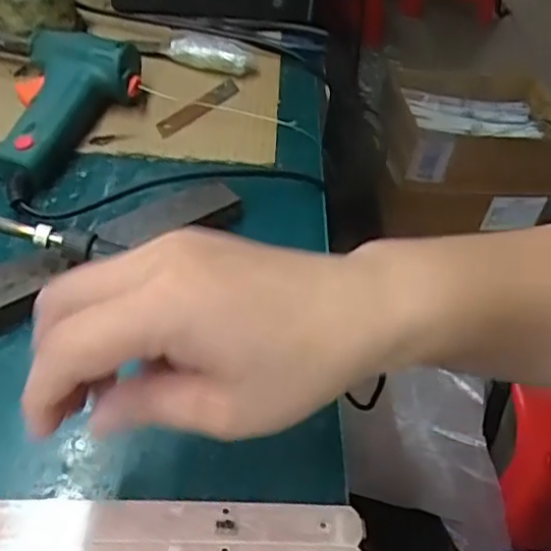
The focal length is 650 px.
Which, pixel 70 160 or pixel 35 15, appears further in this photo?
pixel 35 15

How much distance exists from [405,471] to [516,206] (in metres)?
0.869

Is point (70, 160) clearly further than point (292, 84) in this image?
No

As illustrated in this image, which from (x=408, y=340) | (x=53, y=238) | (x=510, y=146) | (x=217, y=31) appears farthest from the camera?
(x=510, y=146)

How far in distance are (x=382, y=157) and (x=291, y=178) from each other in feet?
2.832

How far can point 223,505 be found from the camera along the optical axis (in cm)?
28.3

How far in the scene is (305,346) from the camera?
0.713ft

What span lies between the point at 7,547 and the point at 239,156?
302 millimetres

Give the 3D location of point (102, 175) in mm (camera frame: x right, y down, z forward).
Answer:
(-122, -70, 455)

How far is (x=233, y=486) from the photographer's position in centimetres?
29.1

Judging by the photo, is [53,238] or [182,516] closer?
[182,516]

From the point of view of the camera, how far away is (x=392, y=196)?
1.371 meters

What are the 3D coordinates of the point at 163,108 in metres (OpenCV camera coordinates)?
(-0.087, -0.130, 0.504)

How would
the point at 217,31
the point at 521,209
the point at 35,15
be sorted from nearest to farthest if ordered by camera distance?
the point at 35,15
the point at 217,31
the point at 521,209

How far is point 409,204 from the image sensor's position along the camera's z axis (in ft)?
4.641

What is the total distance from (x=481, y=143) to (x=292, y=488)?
3.570ft

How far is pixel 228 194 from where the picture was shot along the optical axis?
425 millimetres

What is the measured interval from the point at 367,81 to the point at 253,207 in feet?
5.579

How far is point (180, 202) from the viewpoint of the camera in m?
0.418

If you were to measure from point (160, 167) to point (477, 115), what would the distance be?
1.143 m

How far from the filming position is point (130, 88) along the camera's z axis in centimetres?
49.0

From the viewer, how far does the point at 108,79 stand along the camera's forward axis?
1.552ft

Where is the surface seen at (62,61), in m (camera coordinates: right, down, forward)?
(-0.160, -0.161, 0.487)
